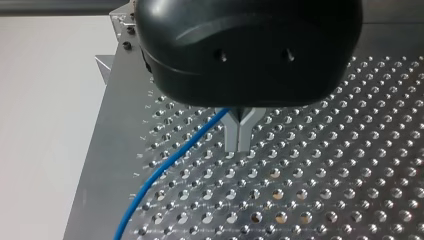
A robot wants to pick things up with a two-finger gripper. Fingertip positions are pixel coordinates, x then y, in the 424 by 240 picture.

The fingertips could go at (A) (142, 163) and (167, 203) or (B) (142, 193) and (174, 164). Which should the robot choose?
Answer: A

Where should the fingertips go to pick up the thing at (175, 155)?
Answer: [[148, 163], [169, 195]]

